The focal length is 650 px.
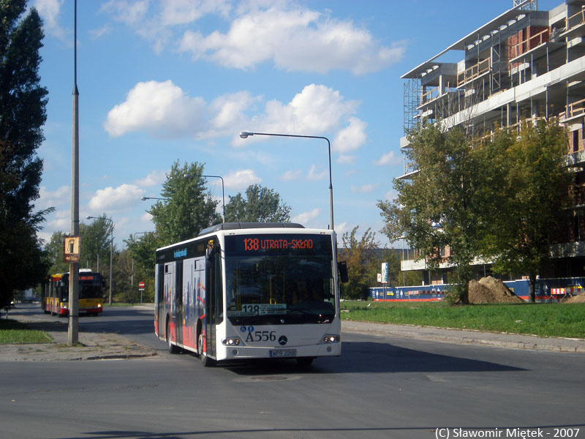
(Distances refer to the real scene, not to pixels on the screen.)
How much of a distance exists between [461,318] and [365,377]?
1776 centimetres

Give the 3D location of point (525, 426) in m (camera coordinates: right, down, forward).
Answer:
(2.74, 2.43, 7.66)

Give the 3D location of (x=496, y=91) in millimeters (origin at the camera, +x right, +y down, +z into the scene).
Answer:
(21539, -13573, 68875)

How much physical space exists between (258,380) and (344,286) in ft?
185

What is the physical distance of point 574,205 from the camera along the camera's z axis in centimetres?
5159

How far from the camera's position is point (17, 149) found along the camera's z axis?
3847cm

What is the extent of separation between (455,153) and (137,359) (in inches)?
1121

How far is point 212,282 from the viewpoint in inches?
533

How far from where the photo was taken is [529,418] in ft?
26.8

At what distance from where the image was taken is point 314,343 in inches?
515

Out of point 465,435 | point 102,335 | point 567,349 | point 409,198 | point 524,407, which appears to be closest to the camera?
point 465,435

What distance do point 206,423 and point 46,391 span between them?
14.8 feet

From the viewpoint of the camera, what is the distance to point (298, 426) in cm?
790

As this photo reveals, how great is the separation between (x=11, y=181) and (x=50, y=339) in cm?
890

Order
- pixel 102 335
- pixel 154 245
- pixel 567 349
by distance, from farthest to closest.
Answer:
1. pixel 154 245
2. pixel 102 335
3. pixel 567 349

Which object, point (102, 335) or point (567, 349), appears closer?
point (567, 349)

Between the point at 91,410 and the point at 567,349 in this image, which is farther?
the point at 567,349

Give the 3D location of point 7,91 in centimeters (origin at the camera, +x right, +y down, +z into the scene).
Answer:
(-1651, -740, 3775)

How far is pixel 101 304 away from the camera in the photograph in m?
50.6

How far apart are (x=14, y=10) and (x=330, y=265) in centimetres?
3125

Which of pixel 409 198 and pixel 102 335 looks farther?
pixel 409 198

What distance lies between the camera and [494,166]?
141 feet

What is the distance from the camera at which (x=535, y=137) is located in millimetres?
49969
